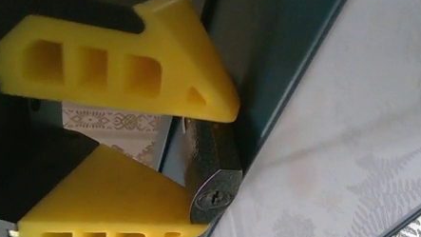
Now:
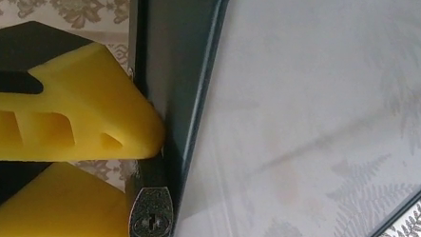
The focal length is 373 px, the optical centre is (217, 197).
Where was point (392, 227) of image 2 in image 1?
[417, 221]
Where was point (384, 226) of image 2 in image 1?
[407, 219]
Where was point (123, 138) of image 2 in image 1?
[209, 96]
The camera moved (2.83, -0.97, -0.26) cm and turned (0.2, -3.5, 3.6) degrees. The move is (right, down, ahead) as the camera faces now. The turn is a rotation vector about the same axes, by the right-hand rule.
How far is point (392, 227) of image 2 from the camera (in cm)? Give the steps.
Same point in image 1: (417, 221)
Lens distortion: small
With the camera's turn undone = (417, 221) rotated by (-0.2, 3.5, -3.6) degrees = (449, 209)
Disparity in x = 449 - 392 = 57 px
Pixels from centre = 449 - 217 = 232 px
Depth = (focal length × move right - pixels from centre × move ahead) / disparity = (373 × 2.83 - 232 × (-0.26)) / 57 = (1055.59 - (-60.32)) / 57 = 1115.91 / 57 = 19.6 cm
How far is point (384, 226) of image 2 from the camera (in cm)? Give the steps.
Same point in image 1: (407, 219)
Lens distortion: small
With the camera's turn undone = (407, 219) rotated by (-0.2, 3.5, -3.6) degrees = (438, 208)
Disparity in x = 438 - 384 = 54 px
Pixels from centre = 438 - 217 = 221 px
Depth = (focal length × move right - pixels from centre × move ahead) / disparity = (373 × 2.83 - 221 × (-0.26)) / 54 = (1055.59 - (-57.46)) / 54 = 1113.05 / 54 = 20.6 cm
